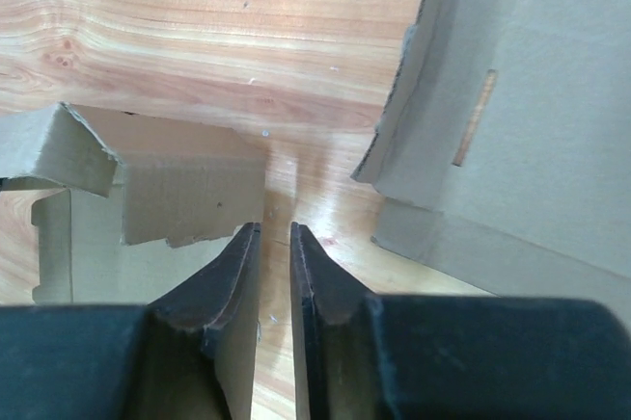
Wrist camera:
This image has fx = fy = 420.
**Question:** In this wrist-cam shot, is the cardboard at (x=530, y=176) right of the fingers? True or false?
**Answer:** True.

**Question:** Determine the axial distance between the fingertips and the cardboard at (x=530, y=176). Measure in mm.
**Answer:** 23 millimeters.

